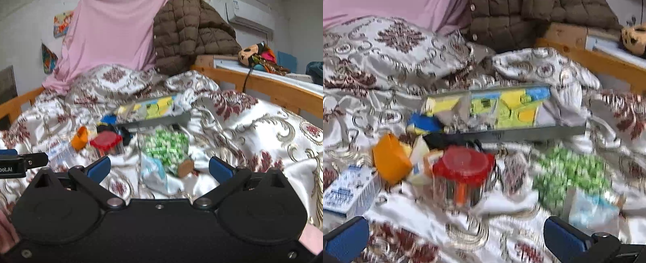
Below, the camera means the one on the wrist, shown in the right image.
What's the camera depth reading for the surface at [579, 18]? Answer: Roughly 39 in.
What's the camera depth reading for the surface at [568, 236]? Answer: Roughly 4 in.
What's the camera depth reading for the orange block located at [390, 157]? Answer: Roughly 16 in.
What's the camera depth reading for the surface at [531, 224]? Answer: Roughly 15 in.
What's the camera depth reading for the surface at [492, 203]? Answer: Roughly 15 in.
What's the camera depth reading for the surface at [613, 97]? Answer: Roughly 24 in.
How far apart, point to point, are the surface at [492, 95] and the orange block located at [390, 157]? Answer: Roughly 17 in.
